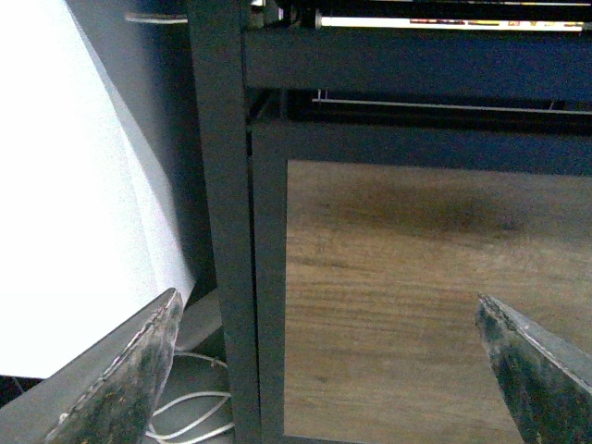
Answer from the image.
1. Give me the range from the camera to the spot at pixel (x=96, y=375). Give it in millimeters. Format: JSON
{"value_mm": 67}
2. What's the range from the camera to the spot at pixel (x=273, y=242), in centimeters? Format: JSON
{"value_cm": 31.7}
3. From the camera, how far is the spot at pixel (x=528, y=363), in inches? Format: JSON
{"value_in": 3.1}
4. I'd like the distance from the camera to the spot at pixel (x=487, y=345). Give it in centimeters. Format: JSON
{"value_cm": 9.4}
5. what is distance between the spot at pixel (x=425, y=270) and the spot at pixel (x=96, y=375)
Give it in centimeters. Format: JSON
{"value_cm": 29.7}
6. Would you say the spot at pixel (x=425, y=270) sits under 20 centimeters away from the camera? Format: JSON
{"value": false}
